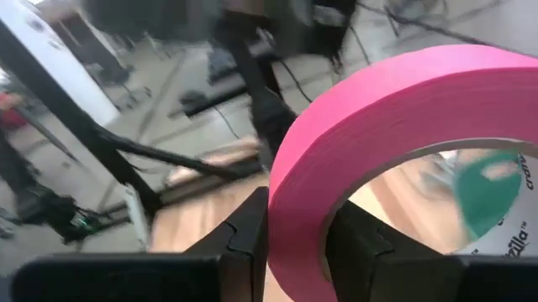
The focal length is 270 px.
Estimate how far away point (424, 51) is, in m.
0.073
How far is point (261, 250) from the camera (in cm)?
7.6
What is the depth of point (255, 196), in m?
0.094
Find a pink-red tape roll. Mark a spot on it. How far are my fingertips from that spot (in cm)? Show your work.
Where the fingertips would meet: at (296, 198), depth ≈ 10.9 cm
Pink-red tape roll: at (443, 93), depth ≈ 6.2 cm
Ahead = object depth - fingertip depth = 6.2 - 10.9 = -4.7 cm
Right of the fingertips ≈ 2.9 cm
Down from the fingertips ≈ -3.2 cm
Distance = sqrt(ahead^2 + right^2 + down^2) = sqrt((-4.7)^2 + 2.9^2 + (-3.2)^2) = 6.4 cm
